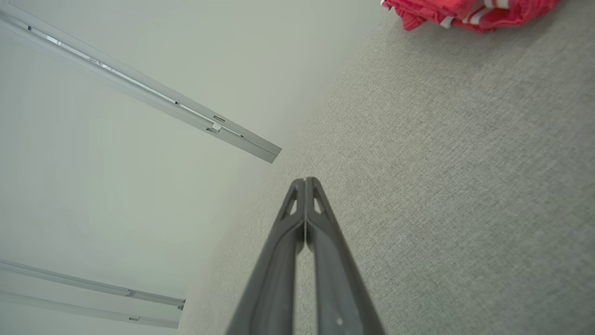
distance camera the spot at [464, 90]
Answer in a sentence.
In camera coordinates, the spot at [464, 90] has a depth of 17.1 cm.
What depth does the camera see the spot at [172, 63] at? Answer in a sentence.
The spot at [172, 63] has a depth from the camera of 62.0 cm.
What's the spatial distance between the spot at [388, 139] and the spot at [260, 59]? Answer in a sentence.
Between the spot at [388, 139] and the spot at [260, 59], the distance is 54.2 cm.
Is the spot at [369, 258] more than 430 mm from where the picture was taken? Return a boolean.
False
